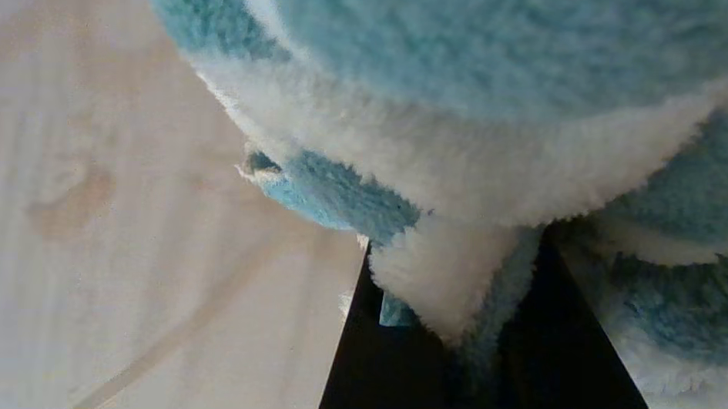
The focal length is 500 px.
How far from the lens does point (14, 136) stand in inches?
7.03

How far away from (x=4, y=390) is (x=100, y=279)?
65mm

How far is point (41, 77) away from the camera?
6.73 inches

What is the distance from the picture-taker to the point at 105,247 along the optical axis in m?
0.177

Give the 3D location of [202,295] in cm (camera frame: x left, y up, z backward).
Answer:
(5.3, -3.0, -17.0)

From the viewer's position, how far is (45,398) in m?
0.196

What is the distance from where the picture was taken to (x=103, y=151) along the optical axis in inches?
6.69

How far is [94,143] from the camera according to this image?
170 millimetres

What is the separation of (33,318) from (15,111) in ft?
0.242

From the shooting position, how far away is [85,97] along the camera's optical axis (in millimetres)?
168

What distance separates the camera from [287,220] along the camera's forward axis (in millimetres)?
157

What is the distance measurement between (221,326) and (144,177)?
0.055 metres

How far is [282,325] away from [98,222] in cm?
7.2

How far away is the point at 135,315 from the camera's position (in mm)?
179

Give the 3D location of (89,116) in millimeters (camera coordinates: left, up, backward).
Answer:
(88, 28, -169)

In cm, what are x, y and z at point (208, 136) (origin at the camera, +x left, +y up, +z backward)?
(4.8, 2.1, -15.9)

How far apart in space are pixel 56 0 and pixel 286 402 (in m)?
0.148
